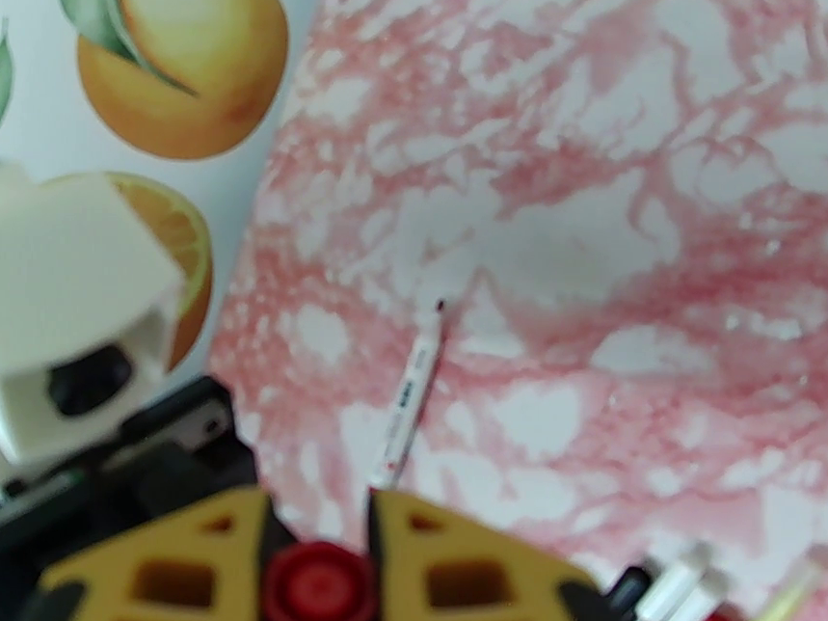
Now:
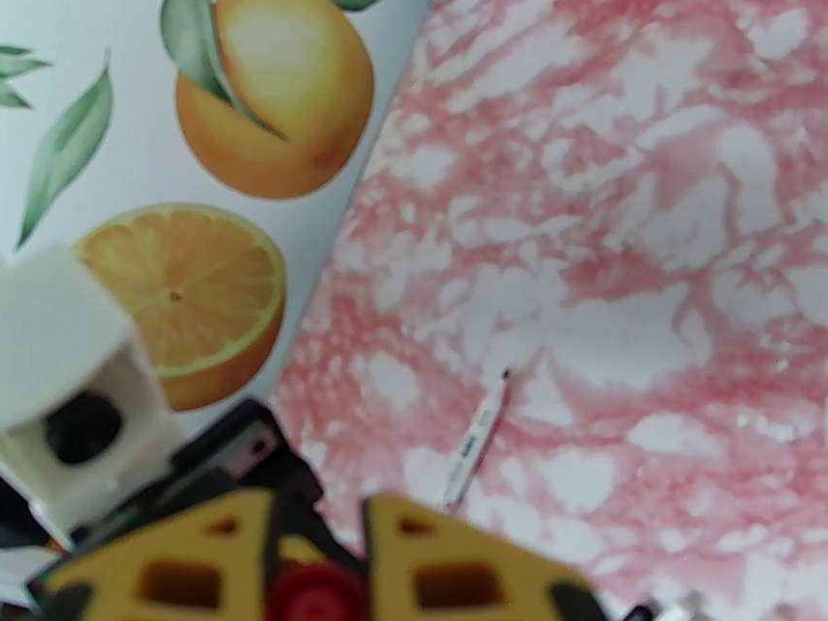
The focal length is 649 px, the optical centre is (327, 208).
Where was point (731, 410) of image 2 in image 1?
[716, 310]
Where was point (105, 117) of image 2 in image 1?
[6, 88]
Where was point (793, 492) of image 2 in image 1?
[811, 402]
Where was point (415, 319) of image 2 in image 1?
[340, 262]
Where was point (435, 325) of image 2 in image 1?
[360, 265]
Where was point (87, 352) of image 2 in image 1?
moved
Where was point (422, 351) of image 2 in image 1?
[349, 296]
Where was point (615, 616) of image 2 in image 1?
[604, 582]
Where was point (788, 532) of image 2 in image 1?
[812, 454]
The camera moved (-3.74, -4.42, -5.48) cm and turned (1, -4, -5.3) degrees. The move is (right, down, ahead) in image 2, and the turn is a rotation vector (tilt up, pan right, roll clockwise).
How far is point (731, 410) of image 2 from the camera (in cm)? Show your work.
Same point in image 1: (716, 310)
Lens distortion: too large to triangulate
Estimated depth ≈ 28.3 cm
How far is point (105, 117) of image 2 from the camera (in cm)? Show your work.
Same point in image 1: (6, 88)
Lens distortion: too large to triangulate
Estimated depth ≈ 72.2 cm
